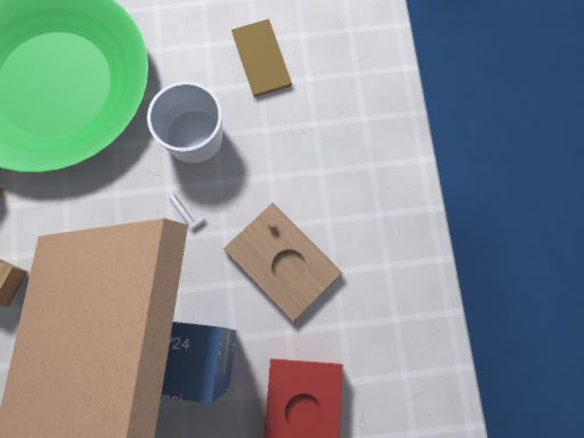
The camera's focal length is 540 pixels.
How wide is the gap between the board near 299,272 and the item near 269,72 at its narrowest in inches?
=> 3.8
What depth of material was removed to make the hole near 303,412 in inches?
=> 0.2
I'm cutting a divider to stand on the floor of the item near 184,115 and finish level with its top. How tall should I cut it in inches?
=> 1.6
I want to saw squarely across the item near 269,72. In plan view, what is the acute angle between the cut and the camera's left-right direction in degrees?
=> 19
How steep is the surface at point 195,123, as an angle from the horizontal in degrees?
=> 0
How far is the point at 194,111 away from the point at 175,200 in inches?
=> 3.1
